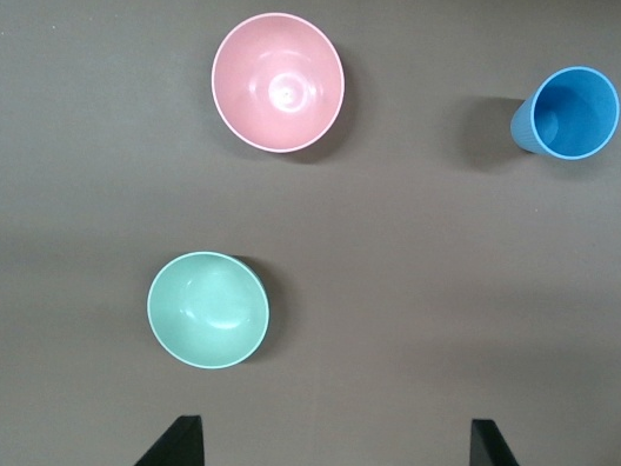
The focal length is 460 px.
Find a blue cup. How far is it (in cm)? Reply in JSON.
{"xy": [568, 119], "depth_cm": 49.3}
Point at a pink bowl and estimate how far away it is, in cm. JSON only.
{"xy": [278, 75], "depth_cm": 50.1}
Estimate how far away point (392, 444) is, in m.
0.59
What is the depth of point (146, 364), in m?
0.57
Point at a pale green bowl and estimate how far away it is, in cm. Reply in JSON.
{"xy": [207, 303], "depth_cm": 55.2}
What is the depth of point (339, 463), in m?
0.59
